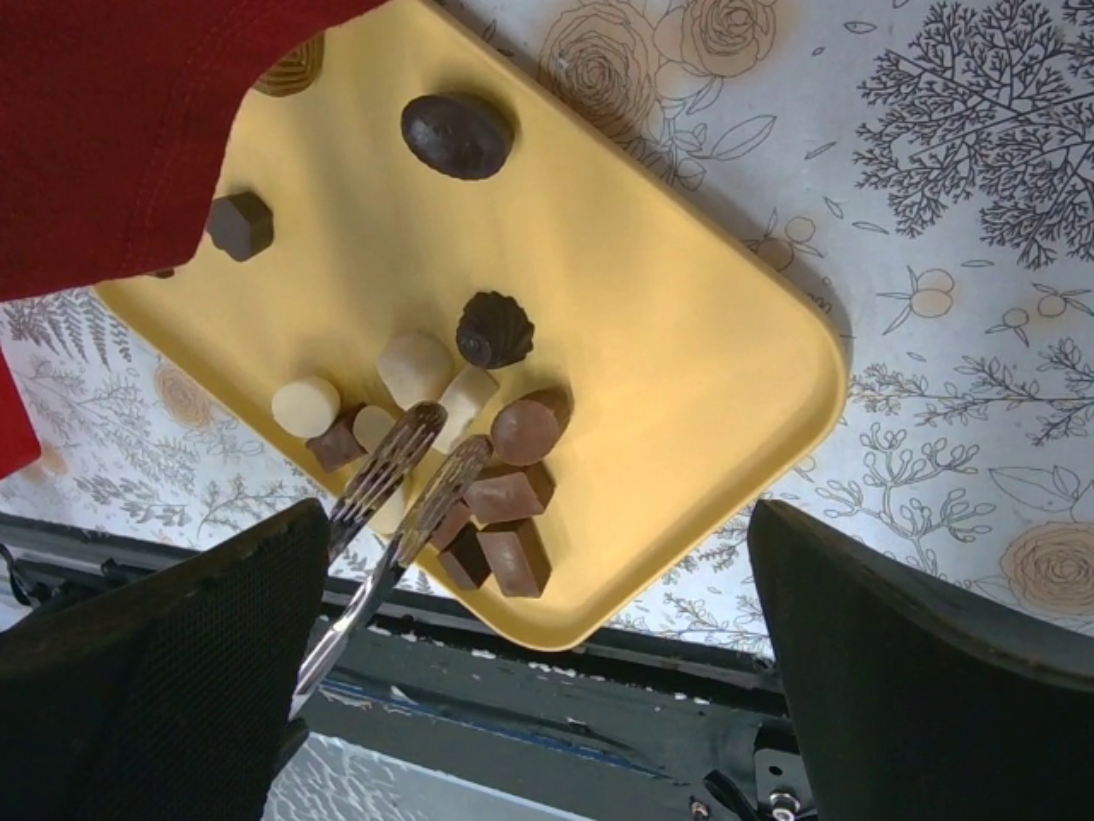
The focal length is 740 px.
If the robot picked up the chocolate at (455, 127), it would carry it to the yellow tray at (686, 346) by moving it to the right in the frame.
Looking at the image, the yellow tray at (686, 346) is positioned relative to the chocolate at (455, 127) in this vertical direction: down.
